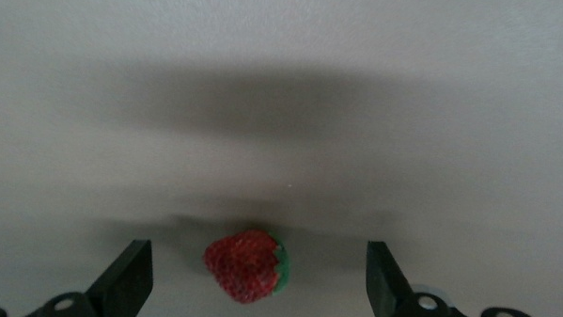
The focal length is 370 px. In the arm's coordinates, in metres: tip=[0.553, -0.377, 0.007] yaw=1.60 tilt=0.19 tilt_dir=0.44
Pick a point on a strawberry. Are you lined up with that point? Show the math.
Strawberry: pixel (247, 261)
Where the gripper would land: (260, 249)
Error right in the picture ≈ -0.006 m
Error up in the picture ≈ 0.001 m
Picture right, in the arm's axes = (cos(yaw), sin(yaw)) = (cos(1.60), sin(1.60)) = (-0.029, 1.000)
Picture up, in the arm's axes = (-sin(yaw), cos(yaw)) = (-1.000, -0.029)
Move = error right * picture right + error up * picture up = -0.006 * (-0.029, 1.000) + 0.001 * (-1.000, -0.029) = (-0.001, -0.006) m
Goal = tip + move = (0.553, -0.377) + (-0.001, -0.006) = (0.552, -0.383) m
Distance to move = sqrt((-0.001)^2 + (-0.006)^2) = 0.006 m
Lined up (within 0.02 m)? 0.006 < 0.02, so yes
